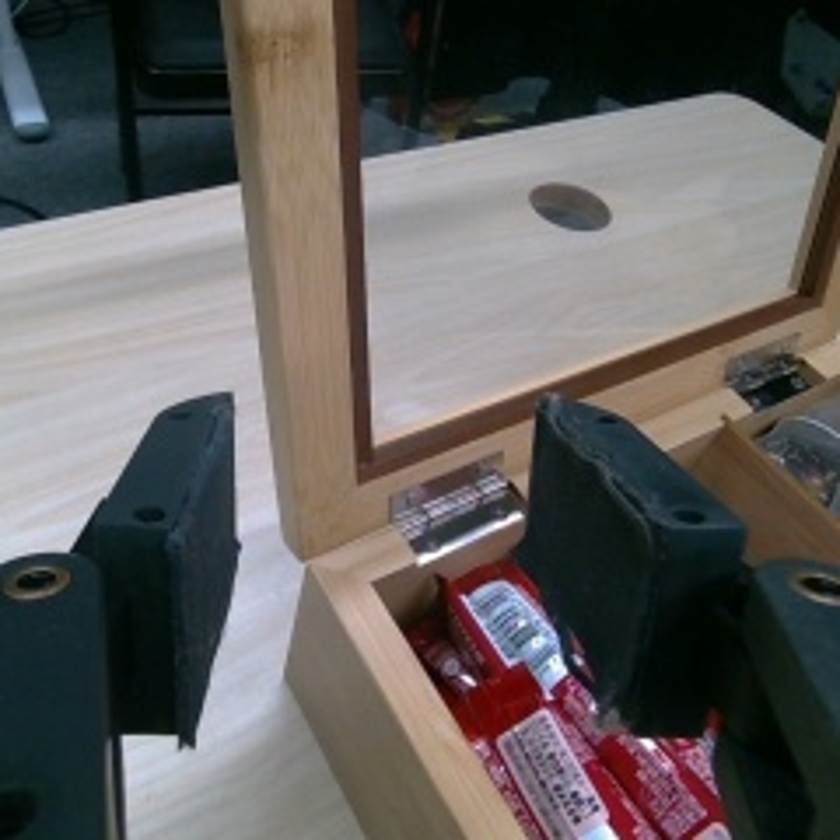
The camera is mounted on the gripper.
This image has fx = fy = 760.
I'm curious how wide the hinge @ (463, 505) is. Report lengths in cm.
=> I'd put it at 1.9 centimeters.
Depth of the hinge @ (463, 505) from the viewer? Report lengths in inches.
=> Depth: 8.3 inches.
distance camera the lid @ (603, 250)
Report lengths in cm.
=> I'd estimate 21.4 centimeters.
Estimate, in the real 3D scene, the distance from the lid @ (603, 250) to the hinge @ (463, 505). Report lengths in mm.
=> About 82 millimeters apart.
